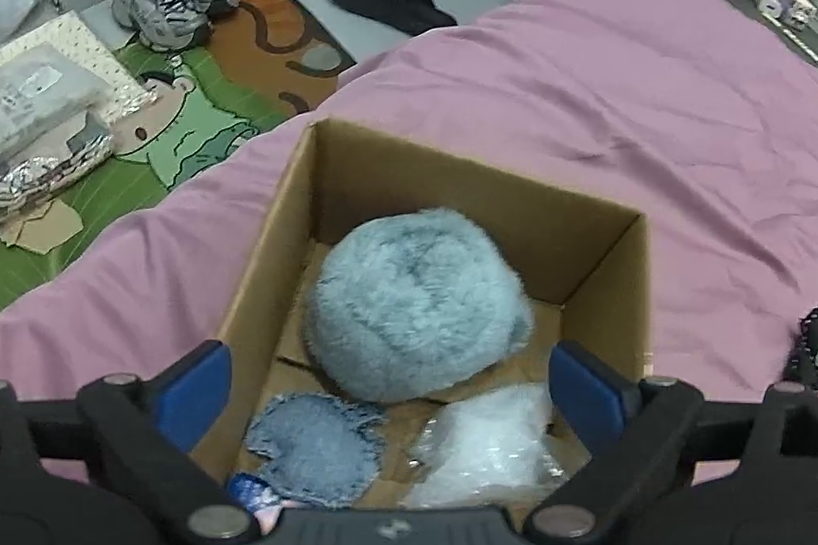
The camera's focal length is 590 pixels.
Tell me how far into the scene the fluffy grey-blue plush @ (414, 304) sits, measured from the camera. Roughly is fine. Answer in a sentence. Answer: The fluffy grey-blue plush @ (414, 304) is at a depth of 23 cm.
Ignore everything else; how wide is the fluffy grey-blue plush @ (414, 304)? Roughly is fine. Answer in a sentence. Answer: The physical width of the fluffy grey-blue plush @ (414, 304) comes out to 9 cm.
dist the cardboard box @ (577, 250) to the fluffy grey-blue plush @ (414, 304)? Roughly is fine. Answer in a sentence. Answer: Taking depth into account, the cardboard box @ (577, 250) and the fluffy grey-blue plush @ (414, 304) are 9 cm apart.
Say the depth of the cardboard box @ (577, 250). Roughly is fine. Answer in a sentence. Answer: The distance between the lens and the cardboard box @ (577, 250) is 27 cm.
